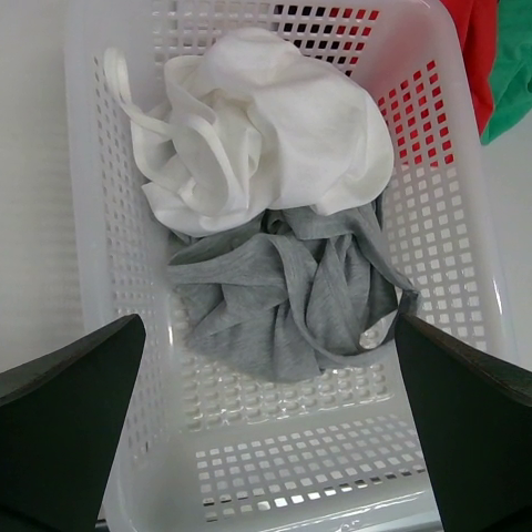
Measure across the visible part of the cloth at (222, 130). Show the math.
Actual size ~ 17.3 cm
Edge pixels: (133, 146), (376, 105)
Size in the image = sqrt((376 - 133)**2 + (146 - 105)**2) = 246 px
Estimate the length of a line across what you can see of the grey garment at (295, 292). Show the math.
Actual size ~ 15.6 cm
Edge pixels: (190, 317), (395, 270)
Size in the image = sqrt((395 - 190)**2 + (317 - 270)**2) = 210 px
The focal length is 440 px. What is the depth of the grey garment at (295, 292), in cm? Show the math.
Distance from the camera = focal length * actual size / size in the image = 440 * 15.6 / 210 = 32.7 cm
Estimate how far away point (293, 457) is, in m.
0.306
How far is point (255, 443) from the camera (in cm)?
32.7
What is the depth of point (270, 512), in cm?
25.3
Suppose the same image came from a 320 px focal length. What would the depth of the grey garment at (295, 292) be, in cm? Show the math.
Distance from the camera = focal length * actual size / size in the image = 320 * 15.6 / 210 = 23.8 cm
